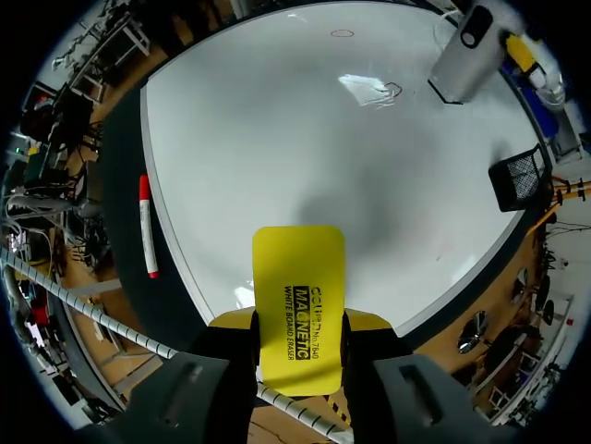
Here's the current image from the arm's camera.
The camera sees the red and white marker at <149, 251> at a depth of 19.8 centimeters.
